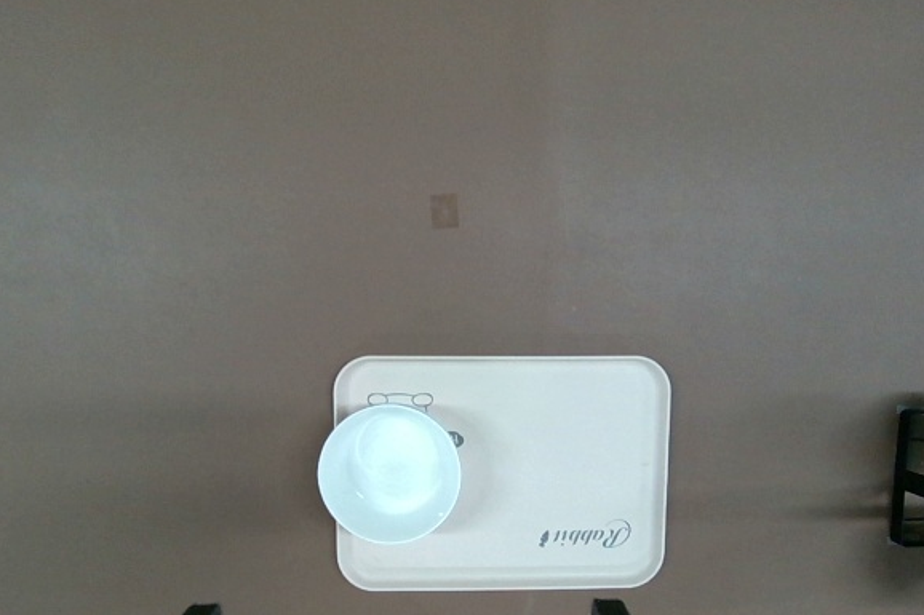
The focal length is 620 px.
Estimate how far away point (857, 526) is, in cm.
59.0
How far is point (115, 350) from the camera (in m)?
0.558
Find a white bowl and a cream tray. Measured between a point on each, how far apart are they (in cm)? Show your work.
White bowl: at (390, 475), depth ≈ 55.7 cm
Cream tray: at (573, 452), depth ≈ 57.6 cm
Offset in the image plane ≈ 16.8 cm
Depth offset = 57.6 − 55.7 = 1.9 cm
Distance = √(offset in the image plane² + depth offset²) = √(16.8² + 1.9²) = 16.9 cm
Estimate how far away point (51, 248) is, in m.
0.547
